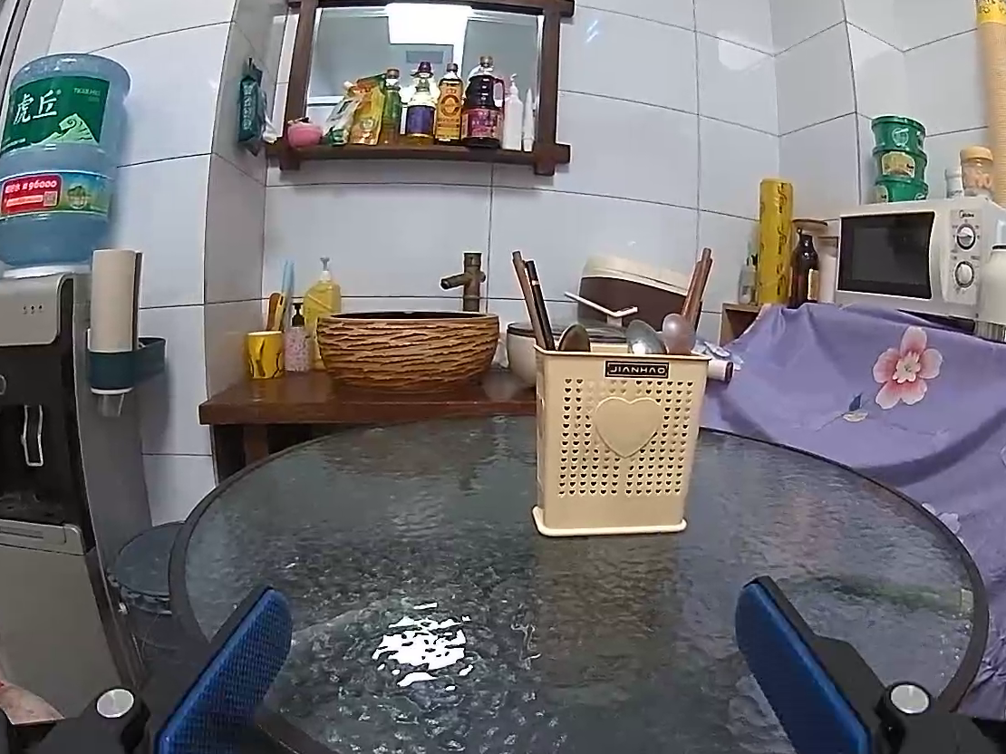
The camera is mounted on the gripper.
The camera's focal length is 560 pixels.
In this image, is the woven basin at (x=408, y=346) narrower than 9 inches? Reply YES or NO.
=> YES
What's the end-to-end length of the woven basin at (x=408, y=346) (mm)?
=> ~349 millimetres
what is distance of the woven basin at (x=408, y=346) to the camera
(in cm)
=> ~99.9 centimetres
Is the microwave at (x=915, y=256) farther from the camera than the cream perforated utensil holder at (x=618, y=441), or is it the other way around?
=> The microwave
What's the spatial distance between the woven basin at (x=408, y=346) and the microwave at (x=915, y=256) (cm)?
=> ~106.3 centimetres
